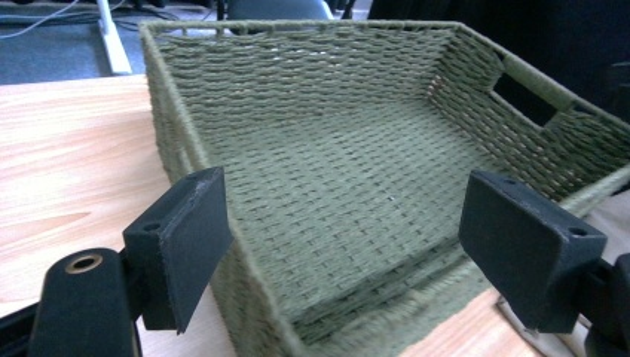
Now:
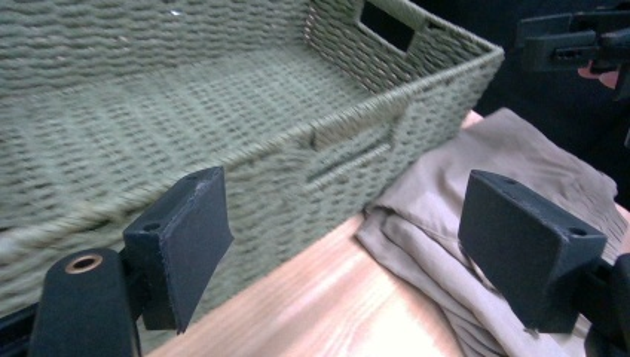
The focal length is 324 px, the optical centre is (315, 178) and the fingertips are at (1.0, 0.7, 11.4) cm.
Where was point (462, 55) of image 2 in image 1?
[611, 141]
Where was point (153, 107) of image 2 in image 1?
[308, 154]
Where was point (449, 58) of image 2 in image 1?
[594, 141]
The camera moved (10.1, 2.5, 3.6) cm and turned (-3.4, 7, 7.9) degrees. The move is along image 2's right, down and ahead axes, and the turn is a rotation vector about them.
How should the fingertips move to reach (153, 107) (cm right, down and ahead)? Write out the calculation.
Match in image 1: (308, 154)
Lens distortion: small
With the camera's turn undone = (308, 154) rotated by (3.4, -7, -7.9) degrees = (263, 138)
Parallax in x = 263 - 153 = 110 px
Pixels from centre = 263 - 315 = -52 px
Depth = (focal length · move right - pixels from centre · move ahead) / parallax = (324 · 10.1 - (-52) · 3.6) / 110 = (3272.4 - (-187.2)) / 110 = 3459.6 / 110 = 31.5 cm
Right of the camera = (x - centre x) · depth / focal length = (153 - 315) · 31.5 / 324 = -15.8 cm
Down from the camera = (y - centre y) · depth / focal length = (107 - 178) · 31.5 / 324 = -6.9 cm
Offset = (right, down, depth) - fingertips = (-15.8, -6.9, 31.5) - (1.0, 0.7, 11.4) = (-16.8, -7.6, 20.1) cm
Between the fingers? no
